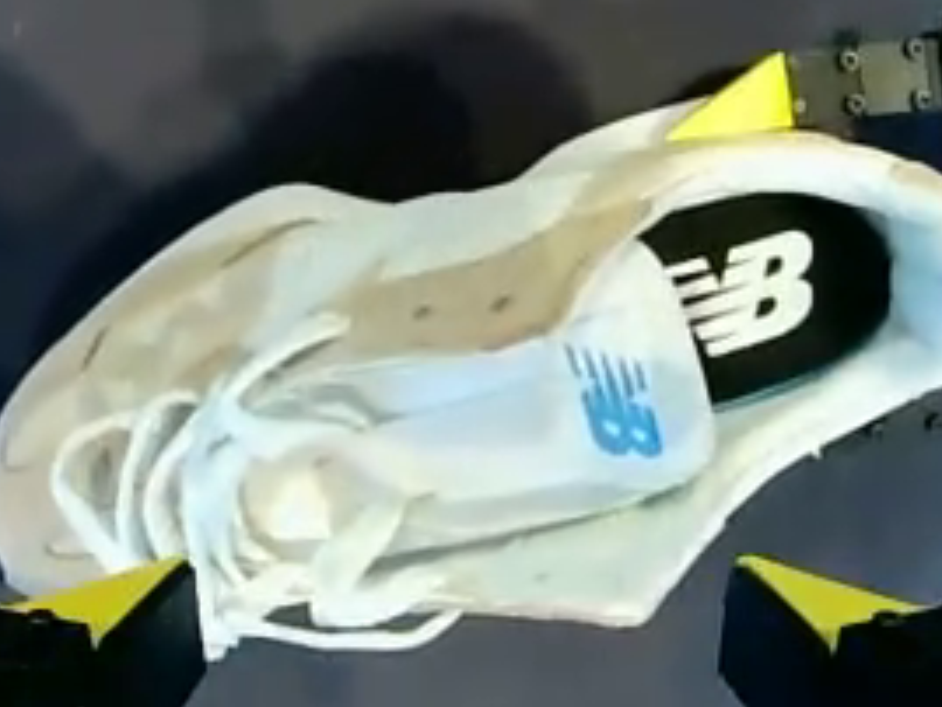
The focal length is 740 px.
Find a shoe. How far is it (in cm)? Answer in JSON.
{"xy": [502, 397], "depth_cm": 14.1}
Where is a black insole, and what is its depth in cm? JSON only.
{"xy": [775, 271], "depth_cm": 19.7}
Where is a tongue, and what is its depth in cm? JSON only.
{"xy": [583, 421], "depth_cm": 14.1}
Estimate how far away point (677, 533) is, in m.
0.15
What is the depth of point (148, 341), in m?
0.17
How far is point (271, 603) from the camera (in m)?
0.15
